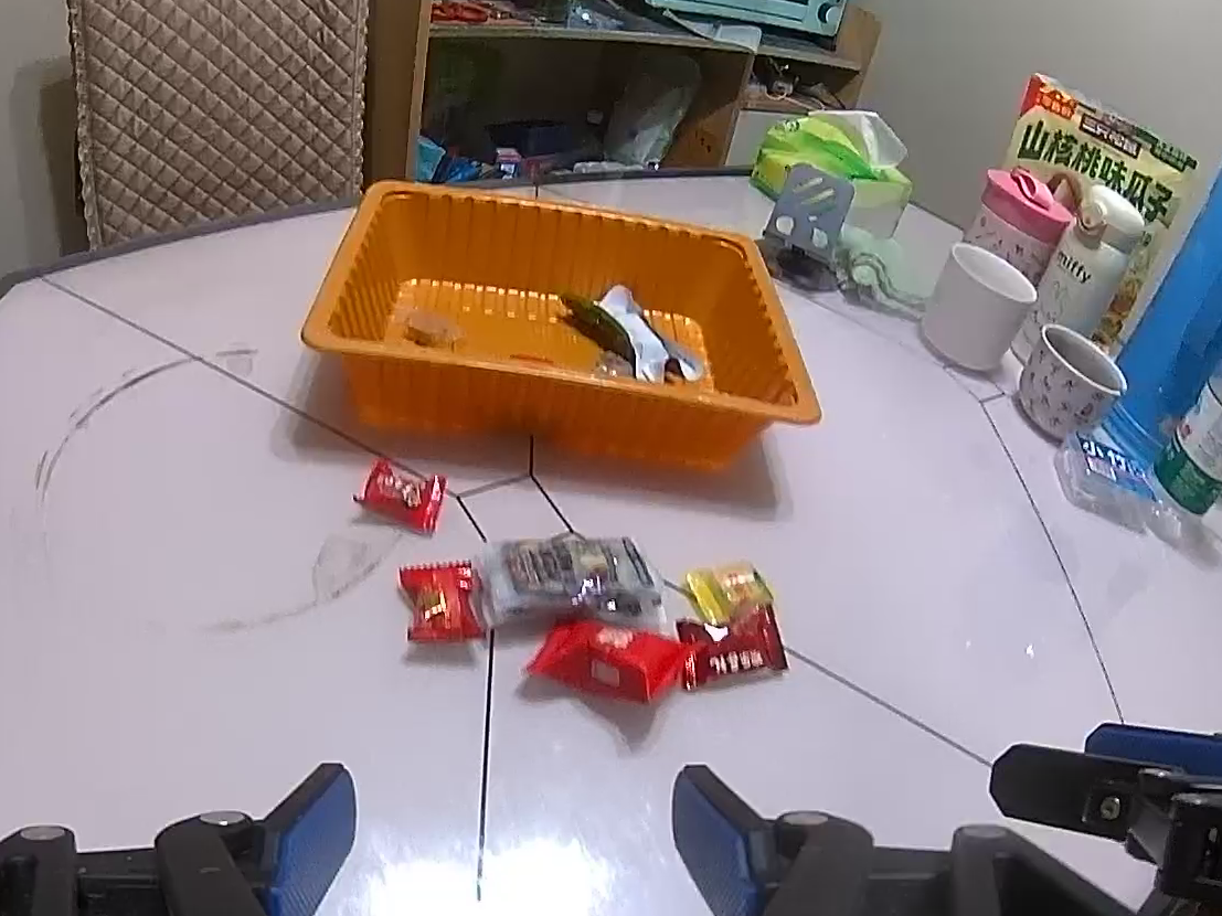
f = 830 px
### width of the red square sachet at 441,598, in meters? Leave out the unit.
0.031

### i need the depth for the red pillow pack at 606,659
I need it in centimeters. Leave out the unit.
34.6

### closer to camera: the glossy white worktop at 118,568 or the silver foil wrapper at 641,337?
glossy white worktop

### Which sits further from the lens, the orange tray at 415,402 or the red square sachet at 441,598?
orange tray

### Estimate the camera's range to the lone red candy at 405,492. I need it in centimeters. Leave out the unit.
40.8

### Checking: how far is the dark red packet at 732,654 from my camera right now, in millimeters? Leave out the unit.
377

